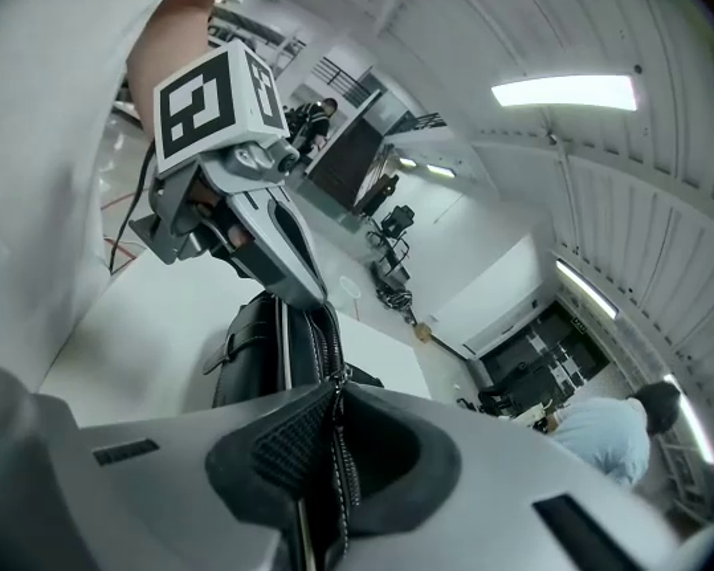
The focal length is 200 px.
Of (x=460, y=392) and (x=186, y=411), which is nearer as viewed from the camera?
(x=186, y=411)

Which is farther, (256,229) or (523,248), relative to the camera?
(523,248)

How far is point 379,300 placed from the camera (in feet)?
9.95

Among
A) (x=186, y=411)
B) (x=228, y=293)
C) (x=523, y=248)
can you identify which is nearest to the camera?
(x=186, y=411)

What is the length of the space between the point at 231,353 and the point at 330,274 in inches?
89.80

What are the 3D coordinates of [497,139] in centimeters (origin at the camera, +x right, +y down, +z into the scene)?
(183.5, -185.3, 198.3)

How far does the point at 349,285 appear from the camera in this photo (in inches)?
78.81

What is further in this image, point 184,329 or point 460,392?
point 460,392

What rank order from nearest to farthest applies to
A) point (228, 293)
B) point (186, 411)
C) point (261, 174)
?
point (261, 174)
point (186, 411)
point (228, 293)

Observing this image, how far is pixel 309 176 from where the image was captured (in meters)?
4.18

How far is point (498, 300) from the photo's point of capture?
3249 millimetres

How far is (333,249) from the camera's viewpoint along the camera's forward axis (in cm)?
299.5

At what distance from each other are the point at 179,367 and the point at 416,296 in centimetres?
366.3

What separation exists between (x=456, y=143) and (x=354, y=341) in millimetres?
4121

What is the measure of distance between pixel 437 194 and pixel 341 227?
263.4cm

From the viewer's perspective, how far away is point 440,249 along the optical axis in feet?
12.20

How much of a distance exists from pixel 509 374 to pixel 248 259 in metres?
3.41

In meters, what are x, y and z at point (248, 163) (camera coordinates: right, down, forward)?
(-0.067, -0.077, 0.104)

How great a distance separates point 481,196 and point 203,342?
459.1 cm

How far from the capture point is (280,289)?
0.14 m

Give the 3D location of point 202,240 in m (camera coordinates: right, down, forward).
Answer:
(-0.118, -0.035, 0.126)

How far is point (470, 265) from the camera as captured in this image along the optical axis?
120.14 inches

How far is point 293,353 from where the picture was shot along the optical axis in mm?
131
